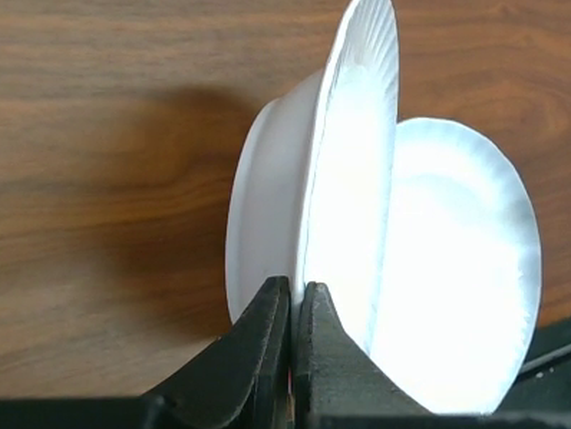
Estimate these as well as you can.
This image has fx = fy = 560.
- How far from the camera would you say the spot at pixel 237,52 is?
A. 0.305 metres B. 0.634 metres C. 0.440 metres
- A. 0.305 metres
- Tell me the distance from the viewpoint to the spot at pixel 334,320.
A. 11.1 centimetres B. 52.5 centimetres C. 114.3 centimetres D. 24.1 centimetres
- A. 11.1 centimetres
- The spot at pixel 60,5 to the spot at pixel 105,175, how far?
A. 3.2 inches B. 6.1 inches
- A. 3.2 inches
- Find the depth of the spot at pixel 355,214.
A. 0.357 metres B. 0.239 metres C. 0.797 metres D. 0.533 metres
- B. 0.239 metres
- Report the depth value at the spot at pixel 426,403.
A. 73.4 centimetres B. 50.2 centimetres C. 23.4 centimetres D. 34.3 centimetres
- D. 34.3 centimetres
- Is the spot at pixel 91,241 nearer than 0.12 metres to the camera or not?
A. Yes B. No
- B. No
